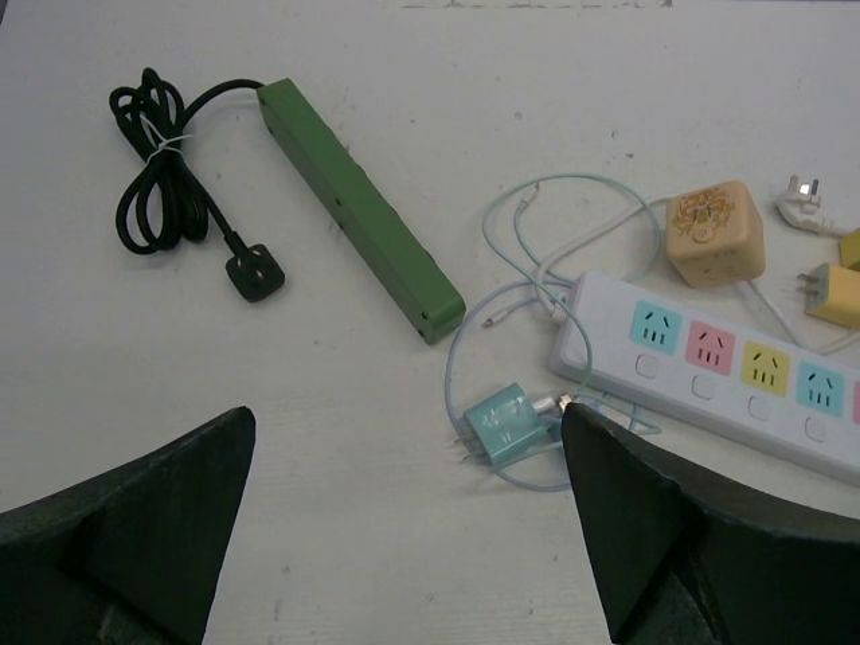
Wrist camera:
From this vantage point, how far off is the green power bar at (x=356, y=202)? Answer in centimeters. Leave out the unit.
37.6
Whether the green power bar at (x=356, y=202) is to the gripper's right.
no
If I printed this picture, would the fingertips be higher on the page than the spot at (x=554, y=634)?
yes
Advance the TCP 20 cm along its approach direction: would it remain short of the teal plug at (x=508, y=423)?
no
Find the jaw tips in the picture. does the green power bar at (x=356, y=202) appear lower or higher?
higher
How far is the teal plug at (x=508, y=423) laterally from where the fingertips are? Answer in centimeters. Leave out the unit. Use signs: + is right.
+5.5
